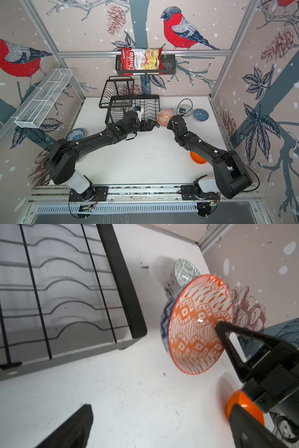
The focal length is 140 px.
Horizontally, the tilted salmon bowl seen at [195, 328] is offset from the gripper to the right.
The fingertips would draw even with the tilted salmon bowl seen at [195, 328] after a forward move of 14.0 cm.
